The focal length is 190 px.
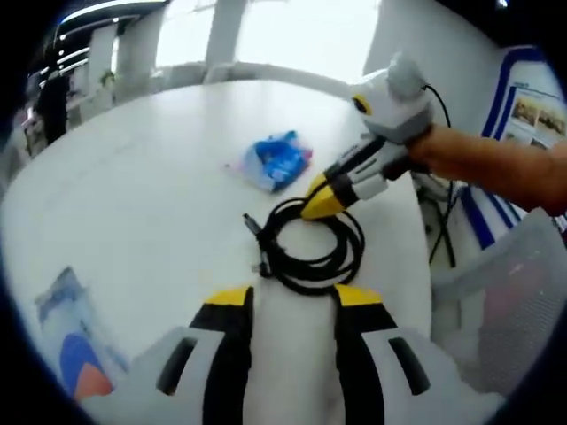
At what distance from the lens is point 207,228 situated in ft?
0.59

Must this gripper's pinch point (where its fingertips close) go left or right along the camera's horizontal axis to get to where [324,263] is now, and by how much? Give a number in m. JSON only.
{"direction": "right", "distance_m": 0.036}

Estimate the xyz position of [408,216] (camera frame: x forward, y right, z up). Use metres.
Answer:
(0.281, 0.205, -0.015)

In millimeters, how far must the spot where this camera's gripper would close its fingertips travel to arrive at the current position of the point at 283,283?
34

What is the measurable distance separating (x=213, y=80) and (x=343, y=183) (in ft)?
4.39

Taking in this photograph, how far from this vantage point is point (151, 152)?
0.861 ft

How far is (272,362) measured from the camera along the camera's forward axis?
10.3 cm

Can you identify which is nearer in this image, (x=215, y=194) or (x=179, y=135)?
(x=215, y=194)

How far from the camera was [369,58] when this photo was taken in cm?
145.3

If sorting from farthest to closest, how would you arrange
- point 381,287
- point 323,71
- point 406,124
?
point 323,71
point 381,287
point 406,124

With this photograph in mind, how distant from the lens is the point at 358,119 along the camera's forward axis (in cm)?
83.9

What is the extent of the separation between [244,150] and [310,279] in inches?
10.03

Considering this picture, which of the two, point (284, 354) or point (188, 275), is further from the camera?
point (188, 275)

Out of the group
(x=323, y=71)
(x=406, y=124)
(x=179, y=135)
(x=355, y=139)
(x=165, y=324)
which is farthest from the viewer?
(x=323, y=71)

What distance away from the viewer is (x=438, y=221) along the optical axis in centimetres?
158.5

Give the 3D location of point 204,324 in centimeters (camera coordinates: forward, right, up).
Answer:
(6.4, -3.8, -5.1)

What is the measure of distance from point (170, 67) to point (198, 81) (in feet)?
1.52

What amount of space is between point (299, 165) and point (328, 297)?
0.664ft

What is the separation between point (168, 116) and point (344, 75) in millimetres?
2041

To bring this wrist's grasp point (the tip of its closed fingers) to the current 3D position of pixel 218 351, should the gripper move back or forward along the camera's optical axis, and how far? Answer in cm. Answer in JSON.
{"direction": "back", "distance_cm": 7.6}

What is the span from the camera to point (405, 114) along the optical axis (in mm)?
129

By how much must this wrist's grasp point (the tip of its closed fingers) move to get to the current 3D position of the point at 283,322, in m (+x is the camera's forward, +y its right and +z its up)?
(0.006, -0.004, -0.041)

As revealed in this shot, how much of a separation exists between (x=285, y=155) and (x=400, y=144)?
18.3 cm

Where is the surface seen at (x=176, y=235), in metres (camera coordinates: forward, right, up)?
(0.165, -0.116, -0.029)

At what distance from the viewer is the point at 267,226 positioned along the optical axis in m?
0.18

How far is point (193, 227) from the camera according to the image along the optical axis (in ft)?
0.58

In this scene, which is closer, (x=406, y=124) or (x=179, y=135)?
(x=406, y=124)
